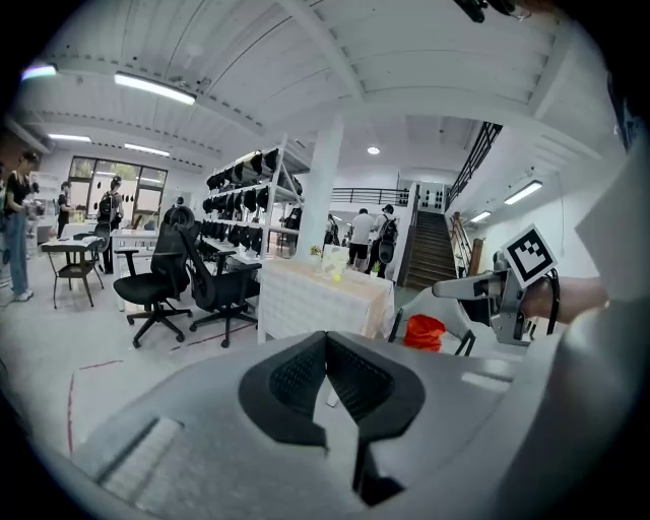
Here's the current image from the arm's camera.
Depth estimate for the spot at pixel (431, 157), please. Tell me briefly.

The depth of the spot at pixel (431, 157) is 399 cm.

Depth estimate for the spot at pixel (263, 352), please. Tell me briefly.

The depth of the spot at pixel (263, 352) is 7 cm.

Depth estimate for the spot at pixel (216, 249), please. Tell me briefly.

The depth of the spot at pixel (216, 249) is 224 cm.

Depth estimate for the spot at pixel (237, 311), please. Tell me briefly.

The depth of the spot at pixel (237, 311) is 137 cm.

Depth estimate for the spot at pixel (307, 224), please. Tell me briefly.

The depth of the spot at pixel (307, 224) is 174 cm.

